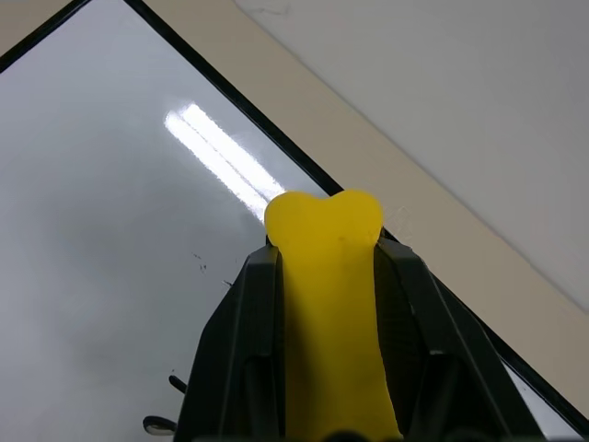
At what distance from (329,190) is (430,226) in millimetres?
37

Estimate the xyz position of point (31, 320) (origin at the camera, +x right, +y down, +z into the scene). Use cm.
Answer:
(-8.3, 3.2, 11.5)

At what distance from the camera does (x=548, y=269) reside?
0.407 ft

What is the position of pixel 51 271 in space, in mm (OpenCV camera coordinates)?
(-79, 16, 118)

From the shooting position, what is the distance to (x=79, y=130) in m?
0.126

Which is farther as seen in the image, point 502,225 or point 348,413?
point 502,225

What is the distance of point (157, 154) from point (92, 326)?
6.0cm

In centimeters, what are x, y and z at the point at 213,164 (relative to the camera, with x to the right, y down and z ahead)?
(-2.7, -2.0, 12.5)

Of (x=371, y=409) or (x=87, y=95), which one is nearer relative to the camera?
(x=371, y=409)

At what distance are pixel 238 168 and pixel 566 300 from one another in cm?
12.0

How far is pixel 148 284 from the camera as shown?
0.118 metres

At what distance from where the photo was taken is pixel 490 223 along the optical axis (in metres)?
0.126

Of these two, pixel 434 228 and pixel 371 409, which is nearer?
pixel 371 409

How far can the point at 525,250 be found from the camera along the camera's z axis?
12.5 cm

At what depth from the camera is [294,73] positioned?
132mm

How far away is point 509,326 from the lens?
0.386ft

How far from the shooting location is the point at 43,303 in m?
0.116

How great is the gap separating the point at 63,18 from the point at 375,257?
0.140m

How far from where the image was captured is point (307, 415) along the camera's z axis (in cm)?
8.5
